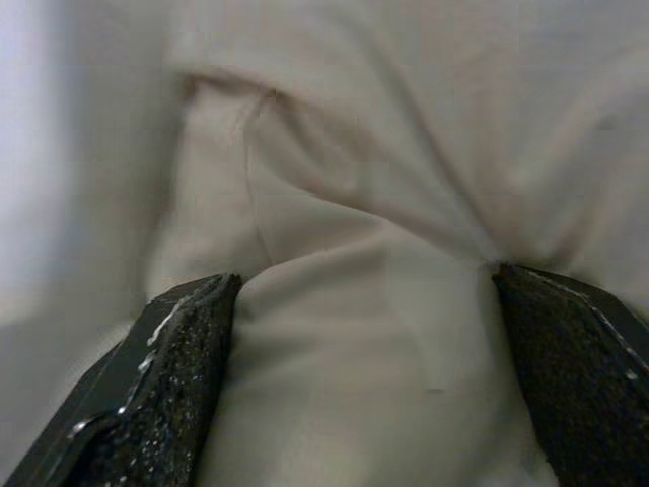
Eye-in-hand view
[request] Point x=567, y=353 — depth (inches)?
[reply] Estimated at 2.9 in.
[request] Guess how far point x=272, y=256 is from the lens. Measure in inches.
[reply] It's about 4.1 in away.
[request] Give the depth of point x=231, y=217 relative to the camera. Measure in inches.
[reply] 4.2 in or so.
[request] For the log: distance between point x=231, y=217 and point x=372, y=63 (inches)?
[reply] I get 2.0 in.
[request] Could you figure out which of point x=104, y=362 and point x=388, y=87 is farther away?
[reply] Point x=388, y=87, I'd say.
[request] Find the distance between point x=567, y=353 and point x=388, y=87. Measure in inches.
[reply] ~2.6 in
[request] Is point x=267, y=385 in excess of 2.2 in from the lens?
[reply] yes
